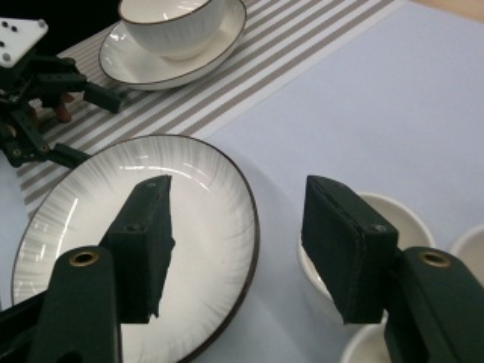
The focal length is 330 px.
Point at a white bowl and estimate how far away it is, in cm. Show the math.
Pixel: (173, 26)
Endpoints: (129, 30), (215, 30)
Apparent size = 215 − 129 = 86 px
True size ≈ 8.8 cm
Distance = focal length × true size ÷ apparent size = 330 × 8.8 ÷ 86 = 33.8 cm
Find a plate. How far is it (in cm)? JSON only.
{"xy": [215, 218], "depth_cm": 24.4}
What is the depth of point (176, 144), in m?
0.27
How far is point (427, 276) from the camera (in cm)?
6.2
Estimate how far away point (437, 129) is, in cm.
26.0
